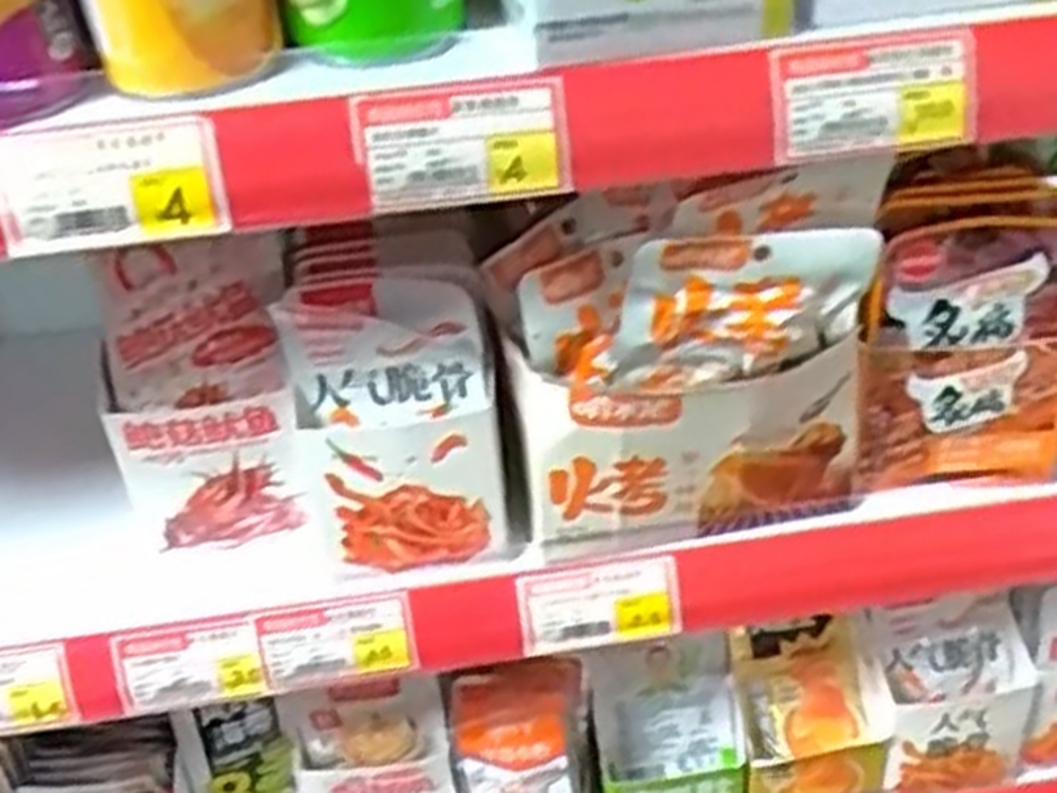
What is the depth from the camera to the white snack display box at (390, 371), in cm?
58.6
